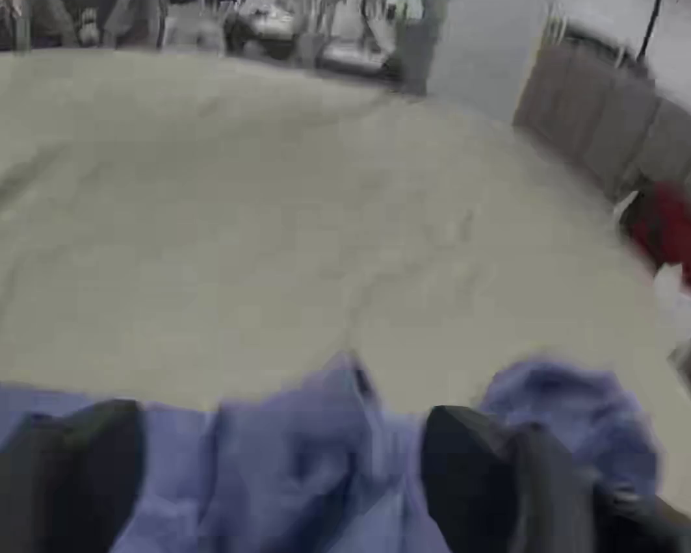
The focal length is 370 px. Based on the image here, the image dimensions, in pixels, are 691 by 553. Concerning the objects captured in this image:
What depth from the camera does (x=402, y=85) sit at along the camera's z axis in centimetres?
313.0

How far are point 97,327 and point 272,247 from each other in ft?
0.513

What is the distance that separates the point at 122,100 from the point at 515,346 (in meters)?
0.594

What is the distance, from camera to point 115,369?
179 millimetres

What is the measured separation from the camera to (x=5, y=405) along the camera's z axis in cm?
12.2

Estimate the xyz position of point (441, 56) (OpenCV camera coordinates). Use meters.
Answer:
(0.872, -1.798, 2.699)

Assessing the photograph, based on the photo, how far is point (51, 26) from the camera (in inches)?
24.37

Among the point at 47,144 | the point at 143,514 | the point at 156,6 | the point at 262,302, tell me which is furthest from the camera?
the point at 156,6

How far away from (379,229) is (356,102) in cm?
50.3

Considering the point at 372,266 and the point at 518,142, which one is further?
the point at 518,142

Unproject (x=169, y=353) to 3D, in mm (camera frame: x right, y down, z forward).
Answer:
(-104, 48, 202)

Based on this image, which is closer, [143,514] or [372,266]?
[143,514]

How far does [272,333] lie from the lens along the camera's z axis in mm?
243

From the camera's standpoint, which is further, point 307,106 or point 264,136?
point 307,106

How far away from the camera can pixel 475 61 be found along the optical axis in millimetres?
2753

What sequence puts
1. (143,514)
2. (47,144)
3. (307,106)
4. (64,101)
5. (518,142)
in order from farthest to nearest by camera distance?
(518,142), (307,106), (64,101), (47,144), (143,514)

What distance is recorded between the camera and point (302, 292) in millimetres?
282

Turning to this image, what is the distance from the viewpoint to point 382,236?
15.03 inches

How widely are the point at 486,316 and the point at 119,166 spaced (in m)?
0.396

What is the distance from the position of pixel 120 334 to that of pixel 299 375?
0.378 ft

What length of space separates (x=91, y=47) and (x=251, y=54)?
9.154ft

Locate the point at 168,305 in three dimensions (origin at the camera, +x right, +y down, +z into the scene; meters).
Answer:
(-0.116, 0.021, 0.226)

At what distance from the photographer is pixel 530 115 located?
1069mm
